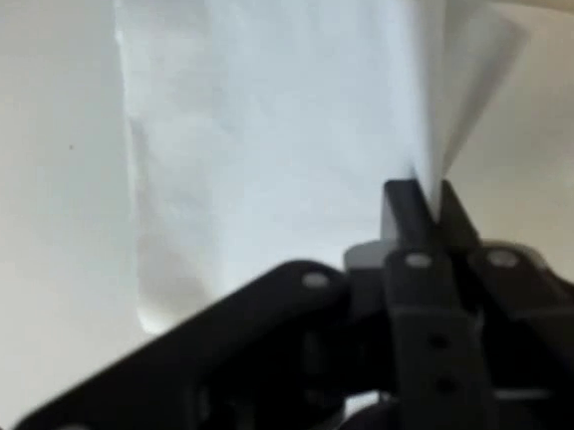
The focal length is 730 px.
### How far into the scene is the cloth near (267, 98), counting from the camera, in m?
0.191

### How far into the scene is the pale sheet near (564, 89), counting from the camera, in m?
0.196

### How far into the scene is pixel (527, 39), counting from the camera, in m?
0.190

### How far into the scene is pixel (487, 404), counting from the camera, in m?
0.088

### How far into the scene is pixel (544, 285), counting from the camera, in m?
0.123

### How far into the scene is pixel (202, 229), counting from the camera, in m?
0.216

